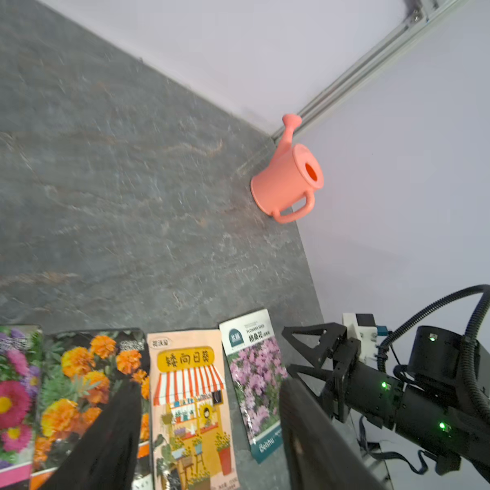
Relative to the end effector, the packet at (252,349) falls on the right.
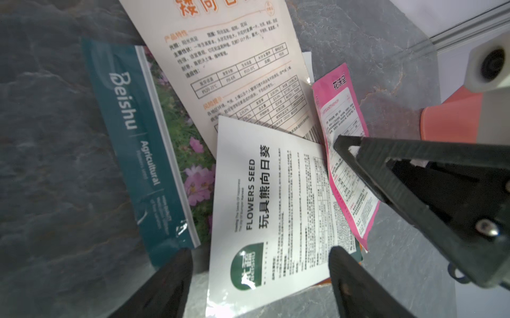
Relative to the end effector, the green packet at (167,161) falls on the left.
